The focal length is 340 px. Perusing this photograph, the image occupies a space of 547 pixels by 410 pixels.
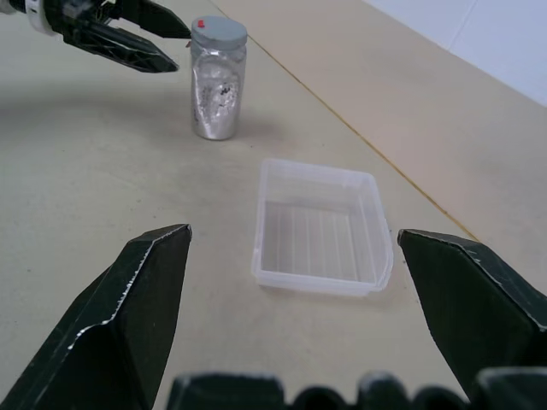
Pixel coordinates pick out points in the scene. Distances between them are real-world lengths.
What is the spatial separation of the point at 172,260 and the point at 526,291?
7.7 centimetres

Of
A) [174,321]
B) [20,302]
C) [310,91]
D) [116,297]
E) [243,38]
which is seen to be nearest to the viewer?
[116,297]

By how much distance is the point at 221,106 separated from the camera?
1.057ft

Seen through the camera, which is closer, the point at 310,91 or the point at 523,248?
the point at 523,248

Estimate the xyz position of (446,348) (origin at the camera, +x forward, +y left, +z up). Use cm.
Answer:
(7.9, -4.2, -3.4)

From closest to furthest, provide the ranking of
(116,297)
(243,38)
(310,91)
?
(116,297) → (243,38) → (310,91)

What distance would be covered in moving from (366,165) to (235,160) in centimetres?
14.1

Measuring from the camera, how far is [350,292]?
24.8 centimetres

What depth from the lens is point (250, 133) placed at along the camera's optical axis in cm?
36.7

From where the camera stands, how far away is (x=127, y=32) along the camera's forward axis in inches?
10.82

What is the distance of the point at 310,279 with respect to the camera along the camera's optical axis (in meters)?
0.240

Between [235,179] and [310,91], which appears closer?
[235,179]

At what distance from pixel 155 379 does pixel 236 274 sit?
0.177 m

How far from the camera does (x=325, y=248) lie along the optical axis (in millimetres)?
278

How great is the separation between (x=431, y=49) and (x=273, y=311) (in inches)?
25.46

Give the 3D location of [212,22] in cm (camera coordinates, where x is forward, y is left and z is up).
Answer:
(29.4, 5.0, 16.0)

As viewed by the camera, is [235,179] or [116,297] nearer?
[116,297]

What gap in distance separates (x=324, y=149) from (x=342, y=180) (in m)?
0.075

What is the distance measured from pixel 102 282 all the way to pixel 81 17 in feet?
0.944

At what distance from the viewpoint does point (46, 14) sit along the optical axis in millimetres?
272

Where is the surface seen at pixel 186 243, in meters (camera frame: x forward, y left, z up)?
(0.101, 0.025, -0.012)

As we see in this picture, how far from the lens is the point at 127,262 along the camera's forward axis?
0.228 ft

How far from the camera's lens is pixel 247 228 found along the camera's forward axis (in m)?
0.280
